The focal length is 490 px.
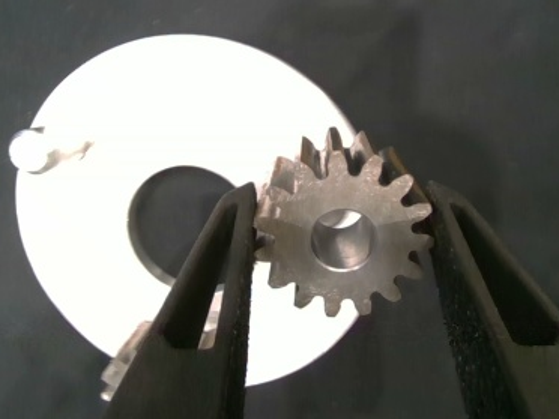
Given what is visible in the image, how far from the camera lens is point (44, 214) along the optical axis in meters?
0.184

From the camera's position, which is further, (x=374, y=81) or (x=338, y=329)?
(x=338, y=329)

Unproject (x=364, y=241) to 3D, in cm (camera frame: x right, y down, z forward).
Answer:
(1.9, 0.7, 11.1)

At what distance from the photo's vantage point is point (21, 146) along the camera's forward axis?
0.494 ft

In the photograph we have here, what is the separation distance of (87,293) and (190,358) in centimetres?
13.5

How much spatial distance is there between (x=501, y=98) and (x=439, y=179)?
1.29 inches

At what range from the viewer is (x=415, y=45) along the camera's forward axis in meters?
0.158

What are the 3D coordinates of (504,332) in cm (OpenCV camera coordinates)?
(3.6, 2.0, 7.6)

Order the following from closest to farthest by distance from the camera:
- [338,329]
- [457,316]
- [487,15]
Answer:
[457,316] < [487,15] < [338,329]

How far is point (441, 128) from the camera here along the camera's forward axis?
164mm

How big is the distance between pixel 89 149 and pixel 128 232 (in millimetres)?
33

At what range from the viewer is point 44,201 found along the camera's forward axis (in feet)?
0.598

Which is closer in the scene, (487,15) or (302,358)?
(487,15)

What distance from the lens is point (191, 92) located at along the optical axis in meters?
0.161

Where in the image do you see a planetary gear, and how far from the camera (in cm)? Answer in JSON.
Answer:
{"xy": [343, 239], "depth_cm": 11.5}

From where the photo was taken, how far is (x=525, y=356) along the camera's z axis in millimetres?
71

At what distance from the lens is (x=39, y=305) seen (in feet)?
0.691

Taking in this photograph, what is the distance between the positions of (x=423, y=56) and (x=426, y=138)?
27 mm
